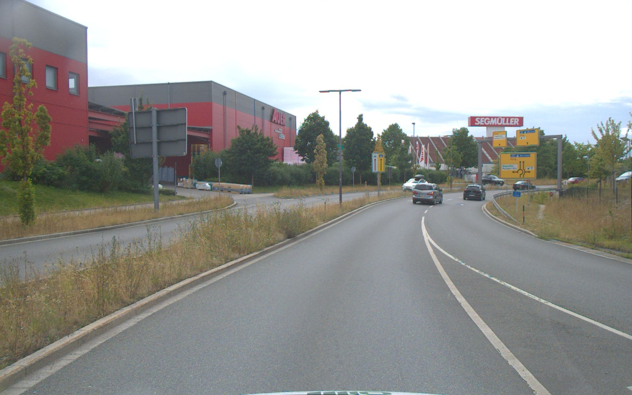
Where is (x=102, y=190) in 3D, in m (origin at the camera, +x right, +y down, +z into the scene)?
(-13.90, -0.25, 33.75)

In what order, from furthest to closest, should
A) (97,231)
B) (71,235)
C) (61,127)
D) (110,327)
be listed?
(61,127)
(97,231)
(71,235)
(110,327)

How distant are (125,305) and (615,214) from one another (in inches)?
989

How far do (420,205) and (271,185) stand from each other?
25371 millimetres

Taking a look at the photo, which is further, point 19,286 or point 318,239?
point 318,239

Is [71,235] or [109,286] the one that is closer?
[109,286]

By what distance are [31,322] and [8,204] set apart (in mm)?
21721

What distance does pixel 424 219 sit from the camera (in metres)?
28.2

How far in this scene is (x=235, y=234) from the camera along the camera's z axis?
1258 cm

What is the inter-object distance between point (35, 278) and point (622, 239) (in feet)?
59.6

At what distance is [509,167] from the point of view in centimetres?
4232

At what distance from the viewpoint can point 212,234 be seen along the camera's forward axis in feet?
37.8

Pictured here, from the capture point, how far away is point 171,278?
8787 millimetres

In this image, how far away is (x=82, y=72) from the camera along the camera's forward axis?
39518 millimetres

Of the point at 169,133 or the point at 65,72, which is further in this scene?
the point at 65,72

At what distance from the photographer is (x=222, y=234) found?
13.1 meters

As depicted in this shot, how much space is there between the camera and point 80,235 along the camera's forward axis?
1693 cm

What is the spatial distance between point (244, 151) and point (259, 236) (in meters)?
41.8

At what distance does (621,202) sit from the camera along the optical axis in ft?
92.1

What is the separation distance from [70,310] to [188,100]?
57.8 metres

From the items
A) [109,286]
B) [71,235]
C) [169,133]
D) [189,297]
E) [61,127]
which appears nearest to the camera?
[109,286]

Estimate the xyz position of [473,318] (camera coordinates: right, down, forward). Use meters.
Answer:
(1.95, 1.51, 6.80)

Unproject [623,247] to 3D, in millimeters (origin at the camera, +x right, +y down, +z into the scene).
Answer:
(10227, 1717, 17986)
